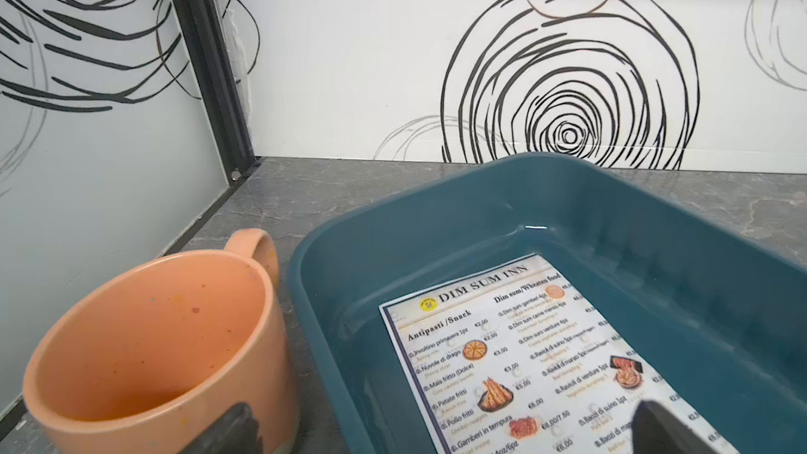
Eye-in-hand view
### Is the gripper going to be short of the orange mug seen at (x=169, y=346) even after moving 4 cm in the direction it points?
Yes.

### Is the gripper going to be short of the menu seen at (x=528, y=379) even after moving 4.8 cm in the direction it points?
Yes.

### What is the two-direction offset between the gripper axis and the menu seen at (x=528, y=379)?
52 mm right, then 120 mm down.

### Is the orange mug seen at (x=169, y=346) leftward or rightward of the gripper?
Left.

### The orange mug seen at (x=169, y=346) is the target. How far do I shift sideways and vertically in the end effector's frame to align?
145 mm left, then 78 mm down.

